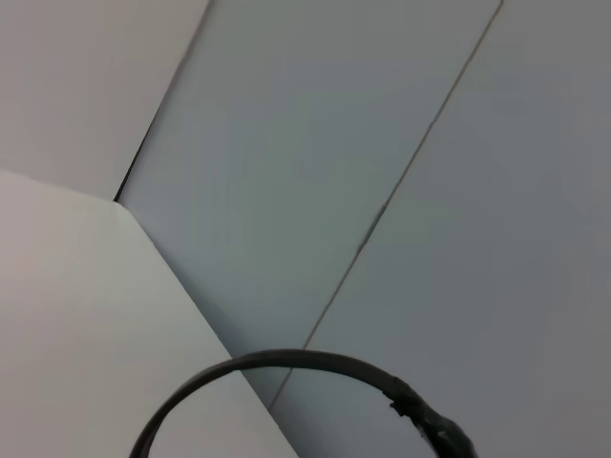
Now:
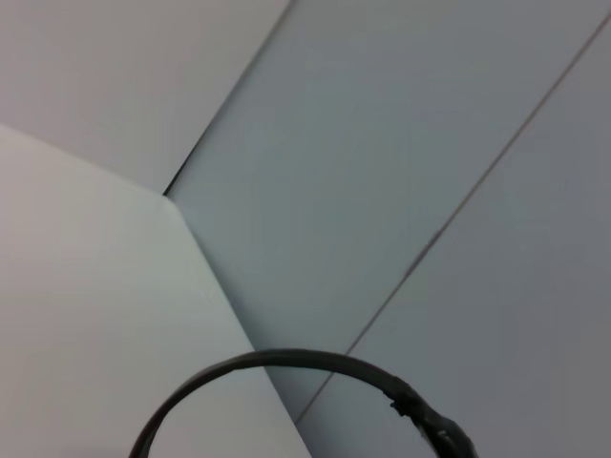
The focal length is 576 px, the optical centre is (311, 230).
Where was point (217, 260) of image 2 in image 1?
[175, 260]
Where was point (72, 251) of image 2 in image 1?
[18, 271]
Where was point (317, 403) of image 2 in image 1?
[286, 389]
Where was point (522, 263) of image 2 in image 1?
[464, 228]
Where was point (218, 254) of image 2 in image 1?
[175, 254]
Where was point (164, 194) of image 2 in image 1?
[115, 199]
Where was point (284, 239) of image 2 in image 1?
[237, 231]
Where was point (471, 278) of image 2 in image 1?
[418, 248]
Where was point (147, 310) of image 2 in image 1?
[103, 321]
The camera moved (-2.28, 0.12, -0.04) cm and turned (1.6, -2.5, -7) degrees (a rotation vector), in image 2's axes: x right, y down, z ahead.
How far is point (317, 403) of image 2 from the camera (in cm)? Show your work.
Same point in image 1: (286, 389)
Lens distortion: small
Corrected for the turn = (286, 389) rotated by (-1.6, 2.5, 7) degrees = (291, 403)
Shift in x = 291 - 317 = -26 px
Pixels from centre = 291 - 311 = -20 px
Depth = (focal length * move right - pixels from centre * move ahead) / shift = (576 * (-2.28) - (-20) * (-0.04)) / (-26) = (-1313.28 - 0.8) / (-26) = -1314.08 / (-26) = 50.5 cm
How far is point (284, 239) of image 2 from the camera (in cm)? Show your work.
Same point in image 1: (237, 231)
Lens distortion: small
Corrected for the turn = (237, 231) rotated by (-1.6, 2.5, 7) degrees = (262, 240)
Shift in x = 262 - 284 = -22 px
Pixels from centre = 262 - 311 = -49 px
Depth = (focal length * move right - pixels from centre * move ahead) / shift = (576 * (-2.28) - (-49) * (-0.04)) / (-22) = (-1313.28 - 1.96) / (-22) = -1315.24 / (-22) = 59.8 cm
